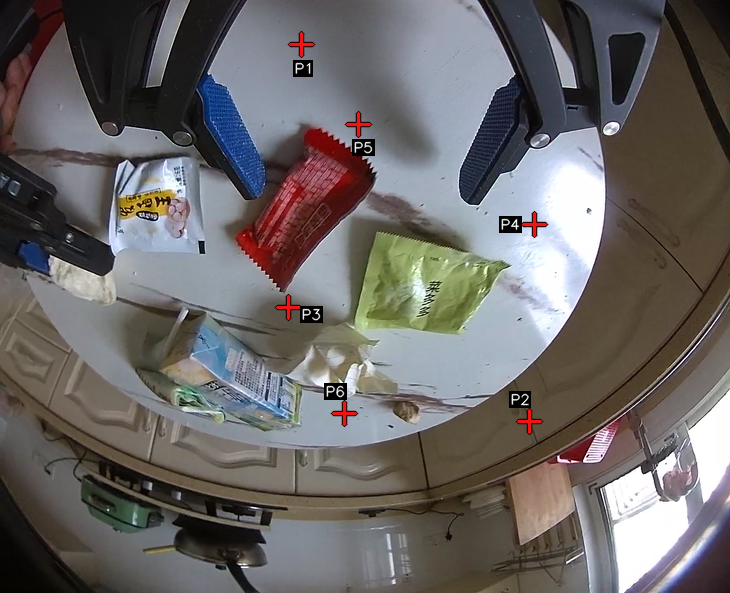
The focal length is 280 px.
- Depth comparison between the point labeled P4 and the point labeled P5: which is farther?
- The point labeled P4
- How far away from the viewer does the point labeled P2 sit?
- 18.7 inches
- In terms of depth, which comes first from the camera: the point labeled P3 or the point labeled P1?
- The point labeled P1
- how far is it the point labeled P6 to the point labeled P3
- 8.2 inches
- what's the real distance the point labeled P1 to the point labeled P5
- 2.1 inches
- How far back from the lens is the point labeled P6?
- 13.4 inches
